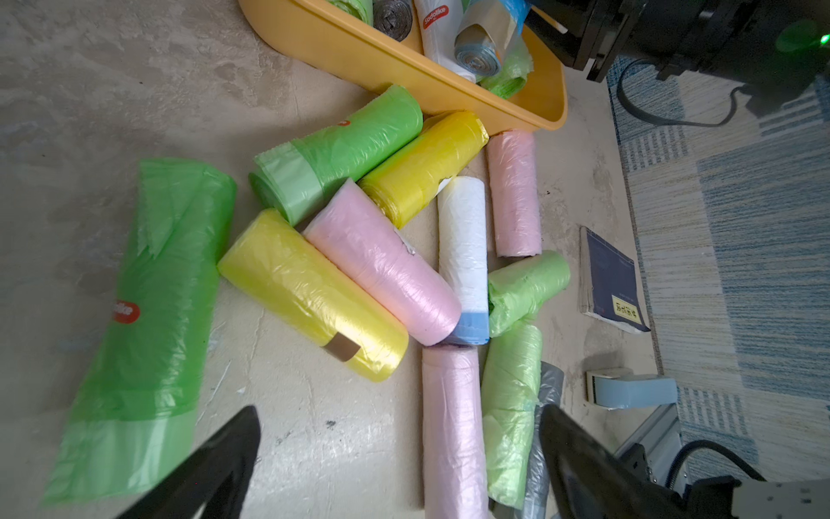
The end effector reaches the yellow roll at (272, 264) with its fingertips after moving 7cm to the left, 1cm up and 8cm forward.
Only counting the approach direction, the bright green roll at (528, 282) is forward of the fingertip plane by 18cm.
